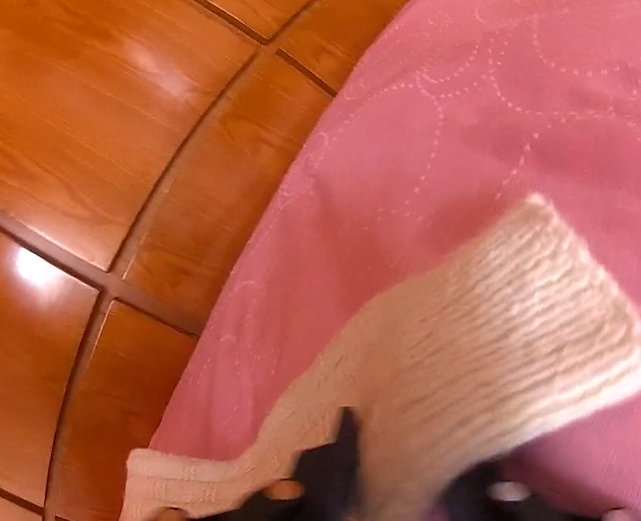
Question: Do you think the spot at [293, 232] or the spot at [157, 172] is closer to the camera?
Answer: the spot at [293, 232]

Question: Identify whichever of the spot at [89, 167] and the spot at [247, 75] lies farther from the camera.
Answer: the spot at [247, 75]

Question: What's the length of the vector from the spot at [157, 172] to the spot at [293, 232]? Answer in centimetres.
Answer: approximately 25.8 cm

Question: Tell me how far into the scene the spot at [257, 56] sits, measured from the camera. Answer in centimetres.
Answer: approximately 50.4 cm

